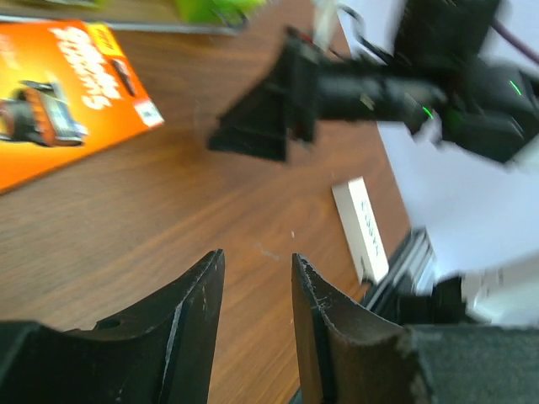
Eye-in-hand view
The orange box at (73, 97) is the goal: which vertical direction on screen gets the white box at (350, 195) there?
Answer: up
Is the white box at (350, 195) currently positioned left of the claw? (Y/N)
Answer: N
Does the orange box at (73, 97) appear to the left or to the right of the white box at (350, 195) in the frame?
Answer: left
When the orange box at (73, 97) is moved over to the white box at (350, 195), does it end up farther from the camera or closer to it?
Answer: farther
